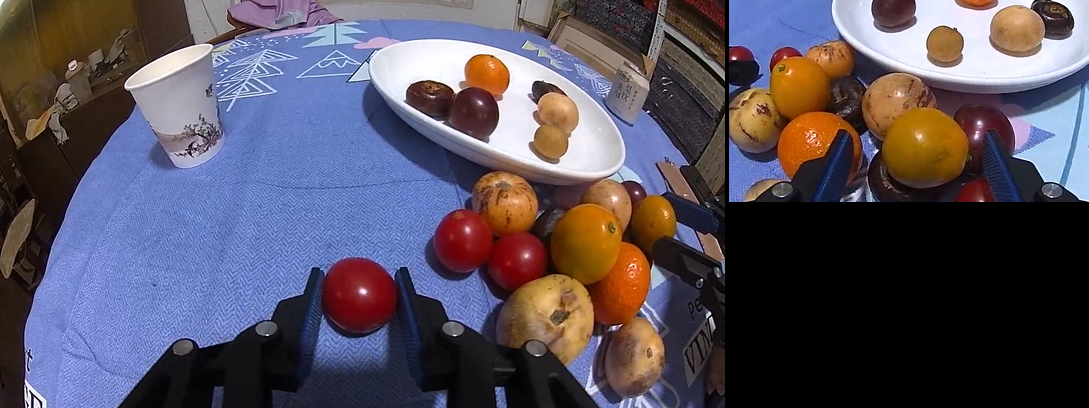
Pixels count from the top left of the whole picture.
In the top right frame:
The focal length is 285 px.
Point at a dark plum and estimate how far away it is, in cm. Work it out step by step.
Pixel: (893, 6)
Opposite edges: (871, 5), (916, 5)
Size in pixels = 916 − 871 = 45 px
Real size ≈ 3.9 cm
Depth = focal length × real size / size in pixels = 285 × 3.9 / 45 = 24.7 cm
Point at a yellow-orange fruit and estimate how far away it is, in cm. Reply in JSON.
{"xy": [925, 147], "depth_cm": 11.4}
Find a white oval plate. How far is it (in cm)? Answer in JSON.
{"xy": [1079, 7], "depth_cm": 25.5}
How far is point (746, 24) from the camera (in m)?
0.30
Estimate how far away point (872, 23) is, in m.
0.27
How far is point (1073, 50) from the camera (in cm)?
21.9
